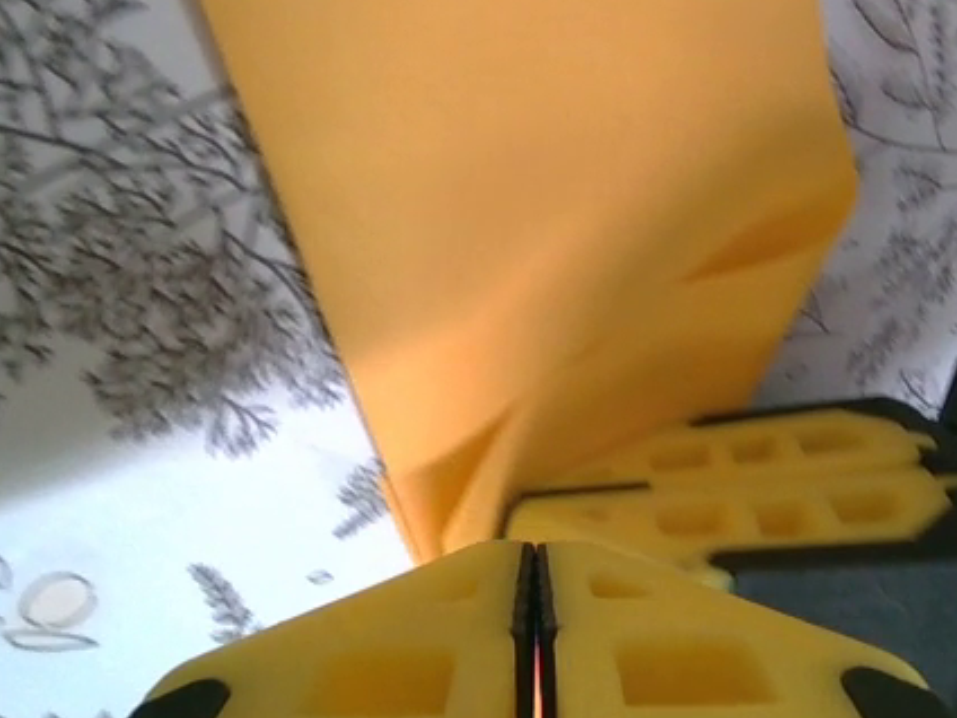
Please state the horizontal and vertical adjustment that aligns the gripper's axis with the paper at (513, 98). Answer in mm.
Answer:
Left by 3 mm; up by 40 mm.
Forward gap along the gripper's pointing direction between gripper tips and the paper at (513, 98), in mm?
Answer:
About 45 mm.
